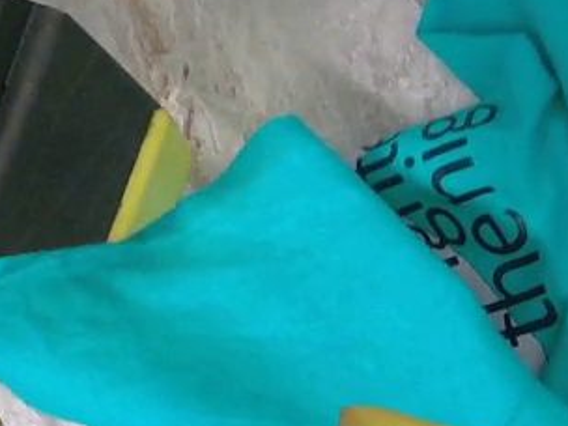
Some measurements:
Depth of the surface at x=550, y=262 from the viewer? Tell me briefly.
Answer:
I'd say 7.7 inches.
Depth of the surface at x=189, y=77 from the viewer? Tell me briefly.
Answer:
I'd say 9.9 inches.
Depth of the surface at x=320, y=60 from the viewer? Tell me briefly.
Answer:
I'd say 9.3 inches.
